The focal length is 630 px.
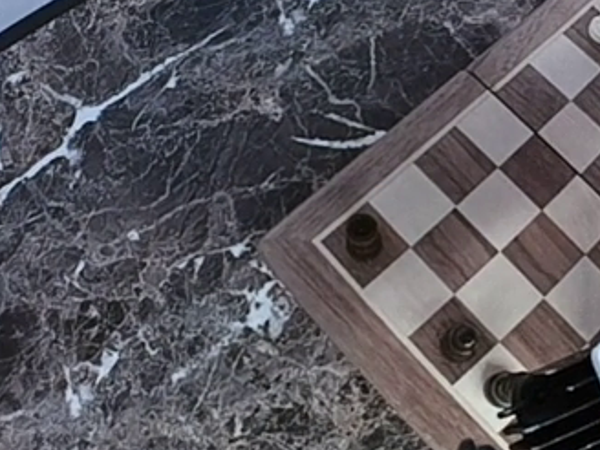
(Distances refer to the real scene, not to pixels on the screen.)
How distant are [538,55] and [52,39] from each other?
0.31 meters

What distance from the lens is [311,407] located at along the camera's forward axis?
305 millimetres

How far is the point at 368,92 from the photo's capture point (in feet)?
1.14

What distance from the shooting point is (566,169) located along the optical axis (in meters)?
0.29

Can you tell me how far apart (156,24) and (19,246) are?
16.2 cm

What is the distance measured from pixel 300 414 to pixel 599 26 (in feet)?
0.85

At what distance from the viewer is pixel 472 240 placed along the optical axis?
0.29m

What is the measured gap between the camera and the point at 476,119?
0.31 m

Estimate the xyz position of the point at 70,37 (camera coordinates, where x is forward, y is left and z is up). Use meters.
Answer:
(0.387, 0.155, 0.120)

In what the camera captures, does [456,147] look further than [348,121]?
No

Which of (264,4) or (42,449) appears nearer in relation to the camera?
(42,449)

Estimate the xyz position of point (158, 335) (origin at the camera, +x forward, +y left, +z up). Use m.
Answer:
(0.325, 0.075, -0.059)

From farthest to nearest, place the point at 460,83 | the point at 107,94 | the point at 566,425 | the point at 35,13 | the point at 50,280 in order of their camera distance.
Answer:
the point at 35,13 > the point at 107,94 > the point at 50,280 > the point at 460,83 > the point at 566,425

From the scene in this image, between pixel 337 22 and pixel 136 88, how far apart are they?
0.13 m

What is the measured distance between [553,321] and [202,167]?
0.20 meters

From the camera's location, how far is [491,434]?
266 mm

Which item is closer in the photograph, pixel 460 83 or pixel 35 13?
pixel 460 83

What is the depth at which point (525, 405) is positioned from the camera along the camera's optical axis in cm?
14.5

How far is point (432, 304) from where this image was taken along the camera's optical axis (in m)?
0.29

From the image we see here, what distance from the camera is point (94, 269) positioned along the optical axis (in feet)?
1.11

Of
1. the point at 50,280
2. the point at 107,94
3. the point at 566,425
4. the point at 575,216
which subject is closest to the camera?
the point at 566,425

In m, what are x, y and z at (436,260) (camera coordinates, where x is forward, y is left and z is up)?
(0.292, -0.064, -0.017)

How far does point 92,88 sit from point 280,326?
0.616 feet
